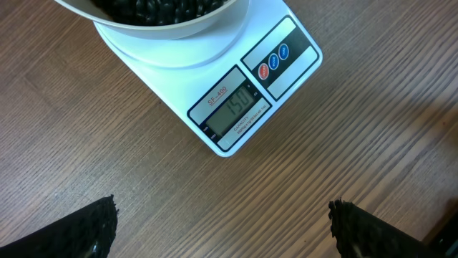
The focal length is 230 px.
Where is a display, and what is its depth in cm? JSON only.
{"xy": [234, 107], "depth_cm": 22.7}
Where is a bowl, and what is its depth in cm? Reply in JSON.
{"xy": [179, 31], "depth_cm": 14.4}
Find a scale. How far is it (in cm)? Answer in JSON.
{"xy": [225, 74], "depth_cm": 22.1}
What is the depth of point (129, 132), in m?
0.233
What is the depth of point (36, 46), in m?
0.219
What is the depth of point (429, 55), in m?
0.278
